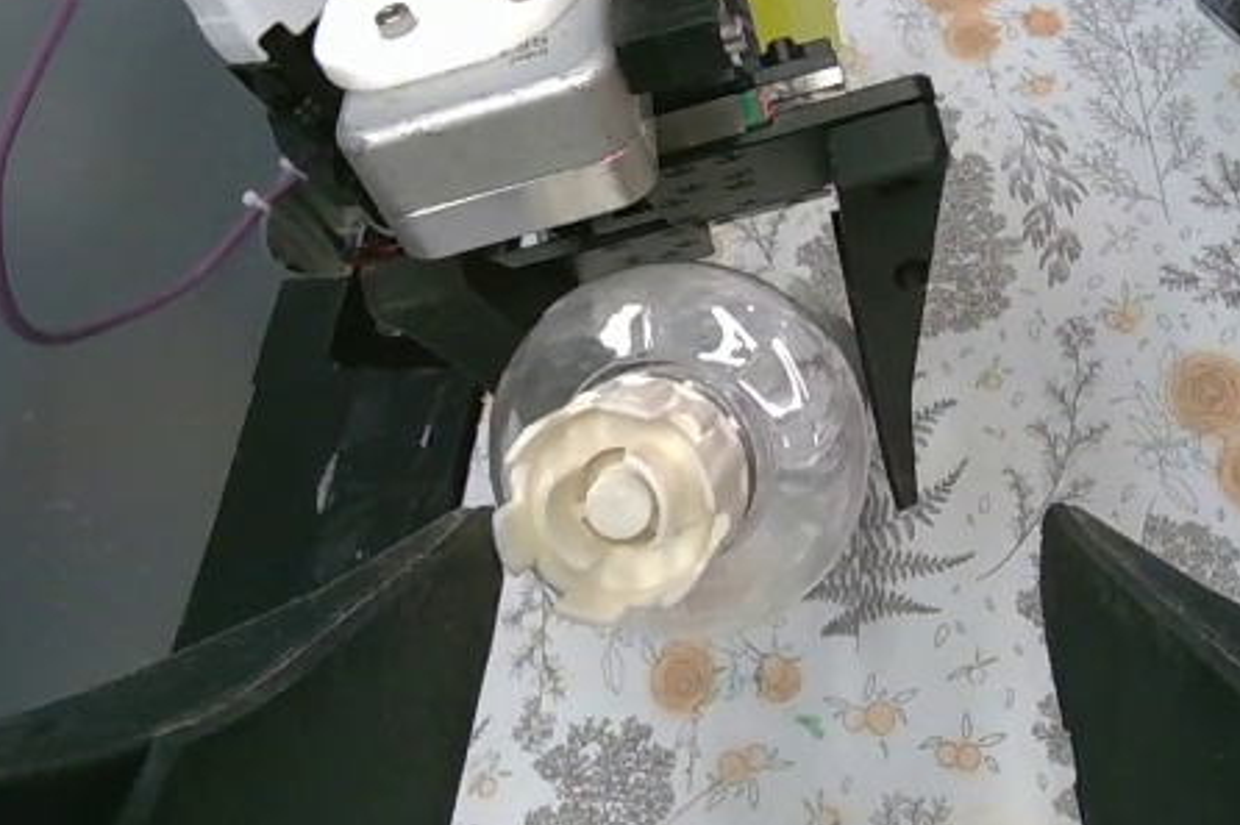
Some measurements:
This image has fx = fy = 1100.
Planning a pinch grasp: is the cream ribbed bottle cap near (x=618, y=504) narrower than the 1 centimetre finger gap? no
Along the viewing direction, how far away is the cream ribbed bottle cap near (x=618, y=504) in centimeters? ~14.6 centimetres
